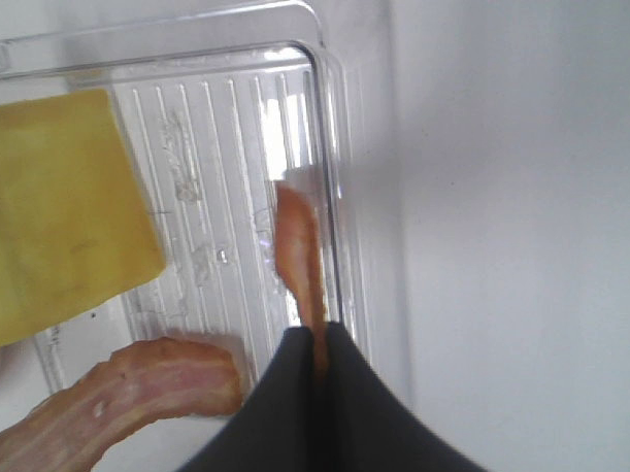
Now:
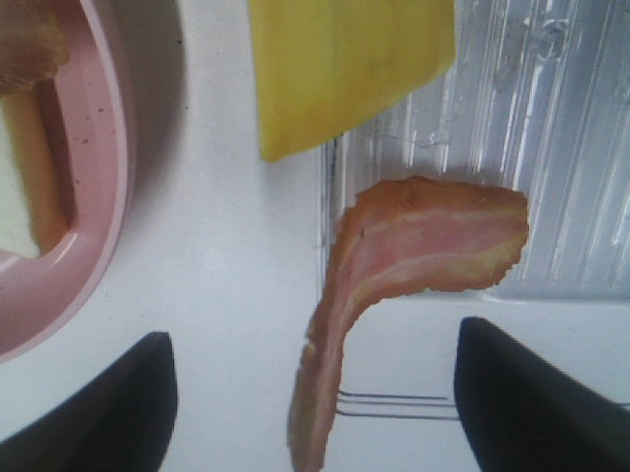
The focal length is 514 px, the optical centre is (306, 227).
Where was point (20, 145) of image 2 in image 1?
out of view
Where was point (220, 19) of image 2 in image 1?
hidden
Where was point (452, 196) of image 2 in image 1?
[184, 350]
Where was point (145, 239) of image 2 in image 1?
[26, 373]
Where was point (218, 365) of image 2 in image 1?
hidden
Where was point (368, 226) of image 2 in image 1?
[116, 373]
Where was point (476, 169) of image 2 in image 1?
[206, 331]
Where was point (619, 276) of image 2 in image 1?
hidden
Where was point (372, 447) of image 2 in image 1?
out of view
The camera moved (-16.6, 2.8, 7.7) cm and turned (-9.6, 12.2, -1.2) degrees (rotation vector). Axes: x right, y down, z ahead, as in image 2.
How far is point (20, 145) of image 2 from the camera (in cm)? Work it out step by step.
Same point in image 1: out of view, so can't triangulate
Depth ≈ 15.6 cm
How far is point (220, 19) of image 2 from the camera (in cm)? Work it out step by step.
Same point in image 1: hidden, so can't triangulate
Depth ≈ 15.9 cm
